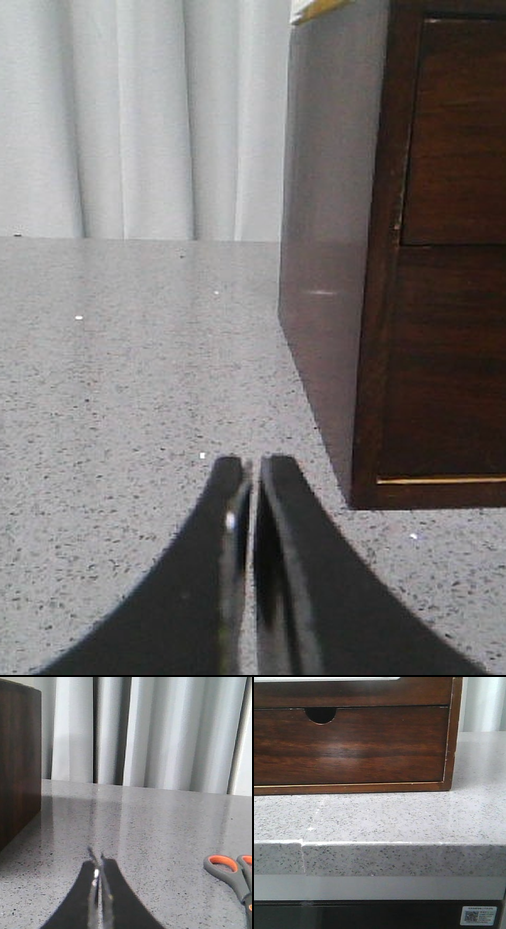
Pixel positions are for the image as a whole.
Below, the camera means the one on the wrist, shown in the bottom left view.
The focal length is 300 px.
the scissors at x=247, y=886 alignment move from the gripper axis: right 16.3 cm; down 13.5 cm
the scissors at x=247, y=886 distance along gripper axis: 17.8 cm
